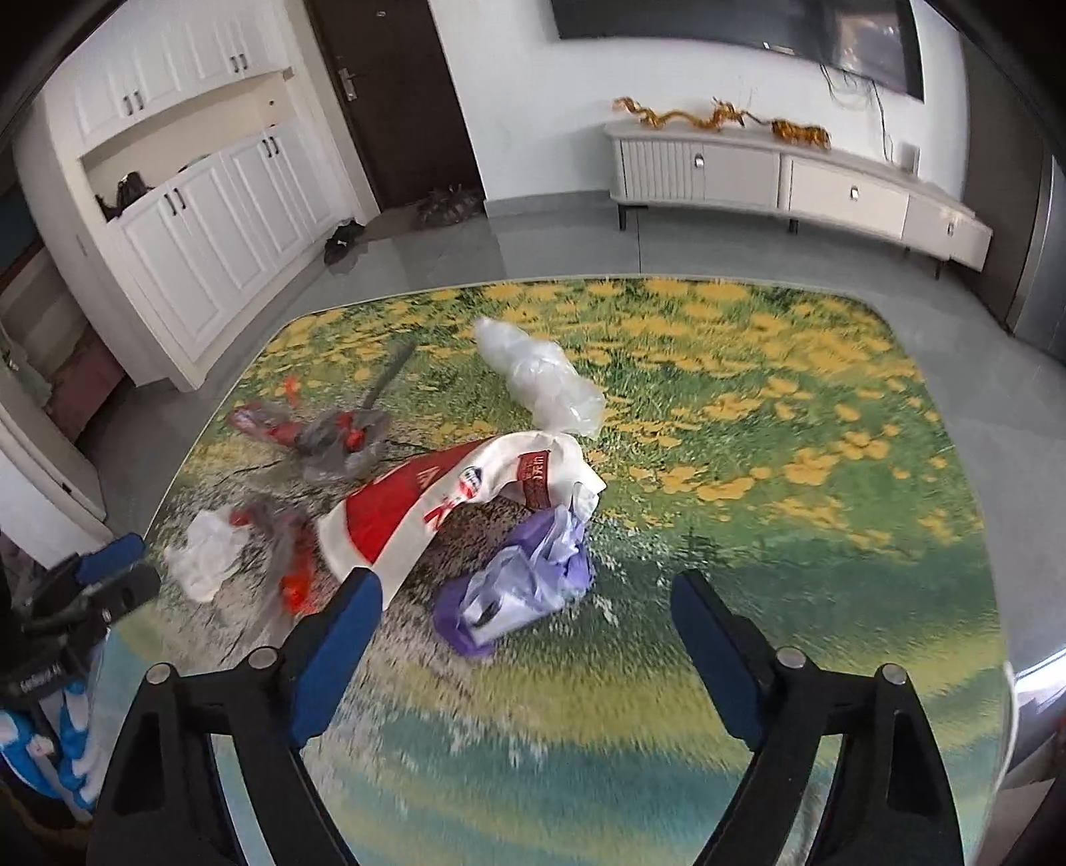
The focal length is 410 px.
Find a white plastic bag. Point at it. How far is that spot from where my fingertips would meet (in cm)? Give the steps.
Where the fingertips would meet: at (529, 577), depth ≈ 12.9 cm
White plastic bag: at (564, 401), depth ≈ 17.6 cm
Forward = object depth - fingertip depth = 17.6 - 12.9 = 4.7 cm
Right of the fingertips ≈ 1.5 cm
Down from the fingertips ≈ -6.4 cm
Straight-line distance = sqrt(forward^2 + right^2 + down^2) = sqrt(4.7^2 + 1.5^2 + (-6.4)^2) = 8.1 cm
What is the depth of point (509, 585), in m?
0.133
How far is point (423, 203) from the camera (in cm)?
184.4
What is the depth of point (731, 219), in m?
1.302
